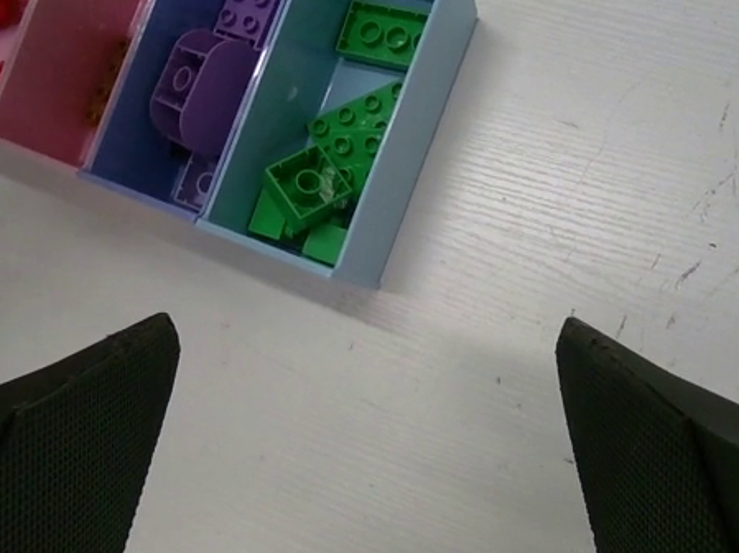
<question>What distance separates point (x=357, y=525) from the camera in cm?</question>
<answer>34.8 cm</answer>
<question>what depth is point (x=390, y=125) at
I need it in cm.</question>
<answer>28.9 cm</answer>
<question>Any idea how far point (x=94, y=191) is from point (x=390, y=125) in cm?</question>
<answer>22.7 cm</answer>
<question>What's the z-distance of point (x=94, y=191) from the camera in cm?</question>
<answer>41.8 cm</answer>
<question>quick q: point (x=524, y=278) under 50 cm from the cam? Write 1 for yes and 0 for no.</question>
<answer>1</answer>
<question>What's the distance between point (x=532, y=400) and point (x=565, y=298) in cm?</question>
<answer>5.5 cm</answer>
